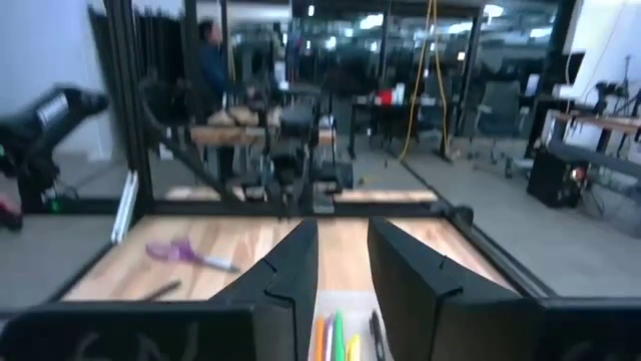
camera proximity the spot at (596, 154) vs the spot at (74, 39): spot at (596, 154)
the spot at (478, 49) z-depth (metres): 4.39
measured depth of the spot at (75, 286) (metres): 0.53
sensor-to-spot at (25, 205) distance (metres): 0.74
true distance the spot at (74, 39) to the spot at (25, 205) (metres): 3.70
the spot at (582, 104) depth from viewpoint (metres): 3.25
